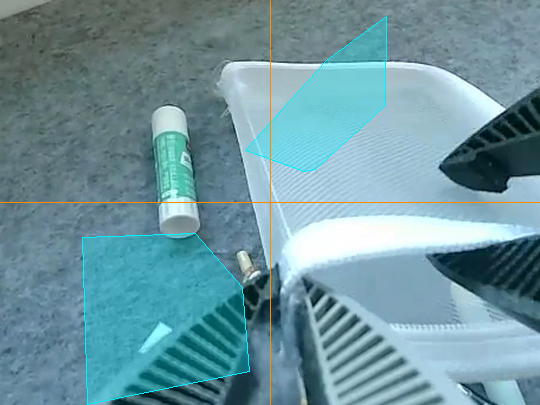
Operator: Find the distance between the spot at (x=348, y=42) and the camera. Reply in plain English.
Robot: Measured from the camera, the spot at (x=348, y=42) is 348 mm away.
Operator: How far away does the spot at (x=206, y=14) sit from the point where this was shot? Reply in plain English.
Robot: Looking through the camera, the spot at (x=206, y=14) is about 391 mm away.
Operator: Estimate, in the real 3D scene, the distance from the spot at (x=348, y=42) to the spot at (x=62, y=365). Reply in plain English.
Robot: The actual distance between the spot at (x=348, y=42) and the spot at (x=62, y=365) is close to 250 mm.
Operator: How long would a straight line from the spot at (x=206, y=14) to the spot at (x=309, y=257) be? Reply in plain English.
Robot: Going straight from the spot at (x=206, y=14) to the spot at (x=309, y=257) covers 306 mm.
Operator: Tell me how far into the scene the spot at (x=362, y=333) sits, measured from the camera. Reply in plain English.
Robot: From where the picture was taken, the spot at (x=362, y=333) is about 103 mm away.
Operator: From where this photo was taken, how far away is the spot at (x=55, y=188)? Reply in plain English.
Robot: The spot at (x=55, y=188) appears at a camera distance of 311 mm.
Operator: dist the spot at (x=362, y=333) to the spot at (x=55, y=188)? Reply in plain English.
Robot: The 3D distance between the spot at (x=362, y=333) and the spot at (x=55, y=188) comes to 252 mm.
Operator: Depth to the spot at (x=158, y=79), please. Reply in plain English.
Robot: From the viewpoint of this photo, the spot at (x=158, y=79) is 355 mm away.
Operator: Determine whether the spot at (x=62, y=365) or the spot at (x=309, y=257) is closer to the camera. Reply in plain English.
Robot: Of the two, the spot at (x=62, y=365) and the spot at (x=309, y=257), the one nearest the camera is the spot at (x=309, y=257).
